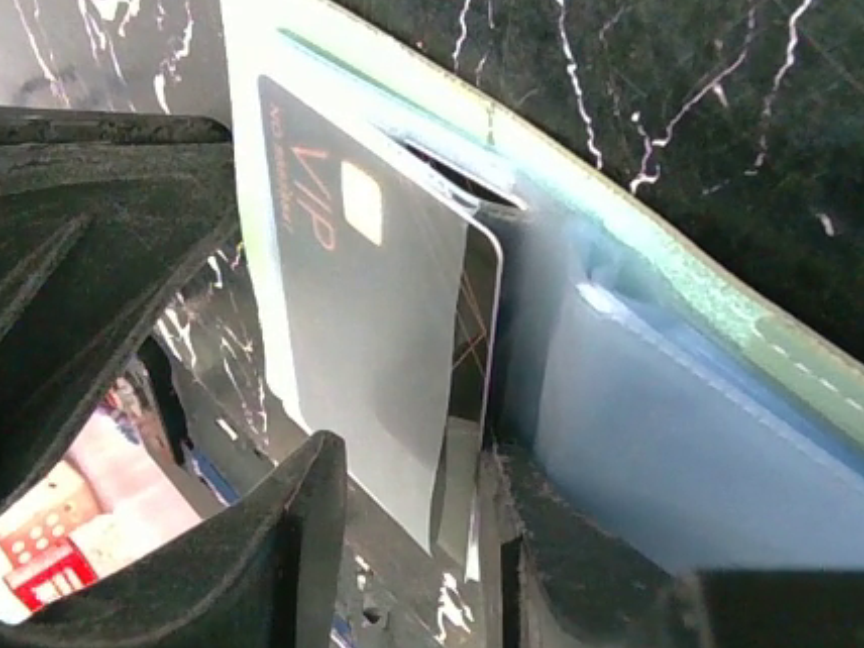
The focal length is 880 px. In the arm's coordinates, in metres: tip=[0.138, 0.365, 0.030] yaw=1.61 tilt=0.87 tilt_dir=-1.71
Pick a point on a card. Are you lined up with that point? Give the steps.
Card: at (374, 317)
Going straight down, the gripper lands at: (418, 442)
Error right in the image ~ -0.010 m
Error up in the image ~ 0.022 m
Image right, in the arm's axes = (cos(yaw), sin(yaw)) = (cos(1.61), sin(1.61)) = (-0.039, 0.999)
Image up, in the arm's axes = (-sin(yaw), cos(yaw)) = (-0.999, -0.039)
Move = error right * image right + error up * image up = -0.010 * (-0.039, 0.999) + 0.022 * (-0.999, -0.039) = (-0.022, -0.011) m
New position = tip + move = (0.138, 0.365) + (-0.022, -0.011) = (0.116, 0.354) m
Length of the move = sqrt((-0.022)**2 + (-0.011)**2) = 0.025 m
Lined up (within 0.02 m)? 0.025 >= 0.02, so no
